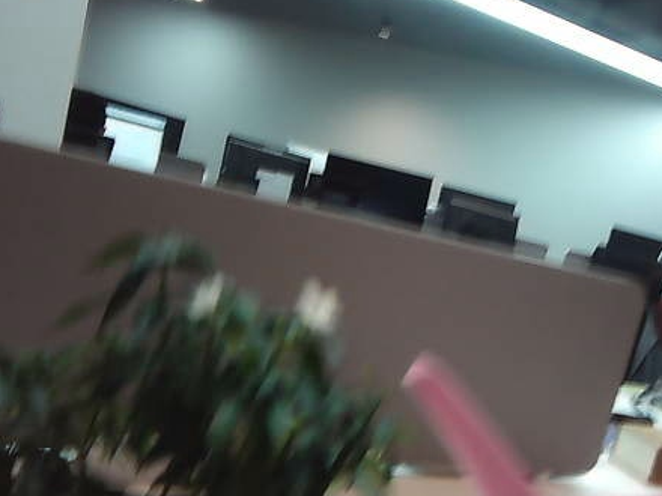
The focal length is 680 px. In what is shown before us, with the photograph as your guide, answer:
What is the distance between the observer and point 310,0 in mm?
5841

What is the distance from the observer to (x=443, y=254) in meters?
0.918

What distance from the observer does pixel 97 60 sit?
5741 millimetres

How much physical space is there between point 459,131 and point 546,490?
5126 mm

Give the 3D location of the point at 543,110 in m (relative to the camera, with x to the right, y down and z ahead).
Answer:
(1.874, -1.216, 5.924)

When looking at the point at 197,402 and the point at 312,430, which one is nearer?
the point at 197,402

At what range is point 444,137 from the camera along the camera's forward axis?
591.4 centimetres

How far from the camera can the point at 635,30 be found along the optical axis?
5601 mm

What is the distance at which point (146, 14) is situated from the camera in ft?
18.853

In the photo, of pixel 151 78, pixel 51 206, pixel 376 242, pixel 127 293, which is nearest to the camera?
pixel 127 293

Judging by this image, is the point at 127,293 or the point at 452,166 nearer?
the point at 127,293

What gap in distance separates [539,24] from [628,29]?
125.0 cm

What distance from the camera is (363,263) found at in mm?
881

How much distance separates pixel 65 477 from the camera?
0.974ft

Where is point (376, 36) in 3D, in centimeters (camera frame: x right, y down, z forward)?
(39.7, -181.0, 590.5)

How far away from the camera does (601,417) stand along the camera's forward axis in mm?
1077

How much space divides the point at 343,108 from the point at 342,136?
0.757 feet

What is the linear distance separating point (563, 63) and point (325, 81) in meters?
2.088

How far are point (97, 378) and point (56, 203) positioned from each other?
0.506m

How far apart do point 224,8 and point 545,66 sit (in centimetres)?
276.9

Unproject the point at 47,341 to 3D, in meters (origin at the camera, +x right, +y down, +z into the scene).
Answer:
(-0.308, 0.104, 0.779)

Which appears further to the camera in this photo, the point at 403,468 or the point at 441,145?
the point at 441,145

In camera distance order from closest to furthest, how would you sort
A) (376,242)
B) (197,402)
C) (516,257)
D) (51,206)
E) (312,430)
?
1. (197,402)
2. (312,430)
3. (51,206)
4. (376,242)
5. (516,257)
